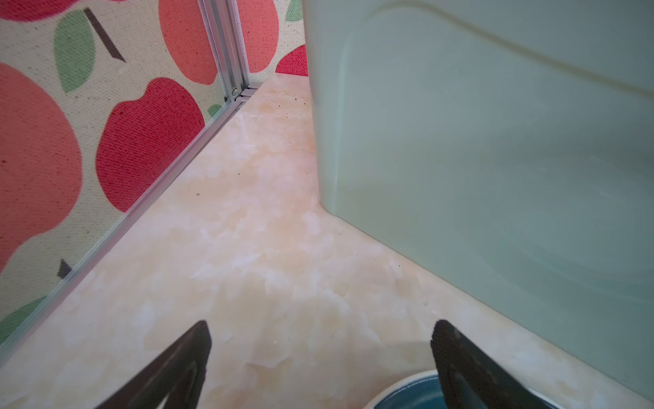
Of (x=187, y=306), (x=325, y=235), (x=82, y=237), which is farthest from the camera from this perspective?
(x=82, y=237)

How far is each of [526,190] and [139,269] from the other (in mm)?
249

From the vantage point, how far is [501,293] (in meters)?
0.141

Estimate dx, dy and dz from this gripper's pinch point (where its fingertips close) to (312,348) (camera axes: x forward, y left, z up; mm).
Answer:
(53, 6, -38)

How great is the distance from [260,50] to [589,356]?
0.500m

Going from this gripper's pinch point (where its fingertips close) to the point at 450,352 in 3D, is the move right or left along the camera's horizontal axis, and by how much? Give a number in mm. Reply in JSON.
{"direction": "right", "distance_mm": 47}

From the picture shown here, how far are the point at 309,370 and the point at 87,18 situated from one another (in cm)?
33.4

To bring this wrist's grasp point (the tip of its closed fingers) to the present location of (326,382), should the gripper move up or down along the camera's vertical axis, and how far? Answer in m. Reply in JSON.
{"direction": "down", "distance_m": 0.051}

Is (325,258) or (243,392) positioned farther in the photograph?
(325,258)

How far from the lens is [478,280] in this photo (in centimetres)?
14.7

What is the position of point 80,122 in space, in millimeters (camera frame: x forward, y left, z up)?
(215, 227, 68)

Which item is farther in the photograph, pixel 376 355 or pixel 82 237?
pixel 82 237

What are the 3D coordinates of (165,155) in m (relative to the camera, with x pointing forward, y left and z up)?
(0.313, 0.215, 0.057)

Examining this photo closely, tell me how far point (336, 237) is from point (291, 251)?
4.0cm

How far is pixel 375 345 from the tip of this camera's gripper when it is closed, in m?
0.075

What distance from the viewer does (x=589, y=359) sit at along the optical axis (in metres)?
0.137

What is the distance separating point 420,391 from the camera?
12.1 centimetres

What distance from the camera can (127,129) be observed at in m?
0.260

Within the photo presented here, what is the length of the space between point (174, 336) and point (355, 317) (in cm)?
12.1

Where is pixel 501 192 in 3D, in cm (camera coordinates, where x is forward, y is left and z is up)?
(10.1, -7.9, 0.3)

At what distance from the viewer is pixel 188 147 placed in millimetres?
345

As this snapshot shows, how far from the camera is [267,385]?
0.442ft

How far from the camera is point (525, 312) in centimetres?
14.0

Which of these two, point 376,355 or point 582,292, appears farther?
point 376,355

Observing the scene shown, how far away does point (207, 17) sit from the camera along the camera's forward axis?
0.353 meters

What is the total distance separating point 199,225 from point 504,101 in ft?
0.729

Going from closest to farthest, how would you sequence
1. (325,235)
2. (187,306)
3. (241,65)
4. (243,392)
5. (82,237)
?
(243,392) → (187,306) → (325,235) → (82,237) → (241,65)
